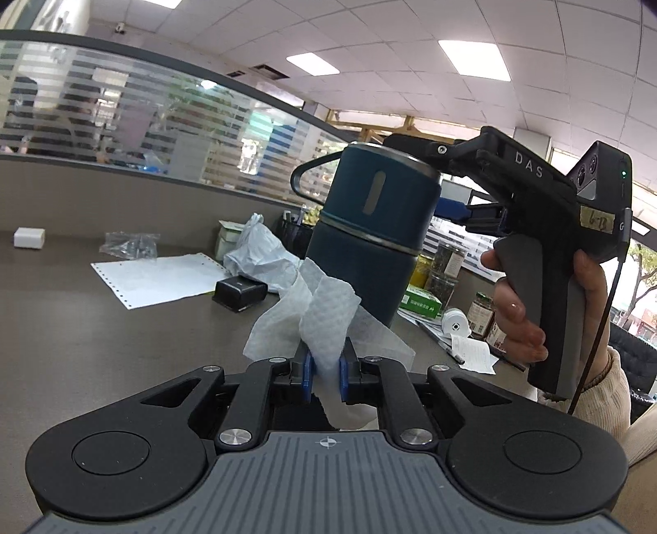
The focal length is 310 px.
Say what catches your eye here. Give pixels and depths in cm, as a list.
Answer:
- dark blue container [380, 234]: 15.0 cm
- small black box [240, 294]: 39.5 cm
- crumpled plastic bag [259, 251]: 49.9 cm
- perforated paper sheet [160, 279]: 39.3 cm
- grey desk [82, 329]: 23.0 cm
- folded white paper towel [329, 316]: 12.4 cm

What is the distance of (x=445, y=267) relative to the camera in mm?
746

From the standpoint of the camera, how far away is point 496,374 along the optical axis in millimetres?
475

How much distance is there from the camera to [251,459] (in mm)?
52

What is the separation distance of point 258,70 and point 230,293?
5102 millimetres

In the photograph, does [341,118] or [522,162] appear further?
[341,118]

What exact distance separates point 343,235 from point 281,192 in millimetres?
553

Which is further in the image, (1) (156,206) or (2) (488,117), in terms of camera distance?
(2) (488,117)

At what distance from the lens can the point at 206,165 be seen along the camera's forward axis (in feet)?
1.734

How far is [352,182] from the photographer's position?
153mm

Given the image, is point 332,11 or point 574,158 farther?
point 574,158

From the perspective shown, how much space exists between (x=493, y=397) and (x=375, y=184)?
0.363ft

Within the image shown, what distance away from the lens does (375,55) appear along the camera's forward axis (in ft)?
8.858

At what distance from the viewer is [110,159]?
0.398 m

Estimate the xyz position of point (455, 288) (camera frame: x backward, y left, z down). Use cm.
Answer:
(-75.9, -33.7, 3.5)

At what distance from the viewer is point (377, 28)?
212.6cm

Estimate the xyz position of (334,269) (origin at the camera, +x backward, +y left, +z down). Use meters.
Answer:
(-0.161, -0.003, -0.003)

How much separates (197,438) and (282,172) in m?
0.654
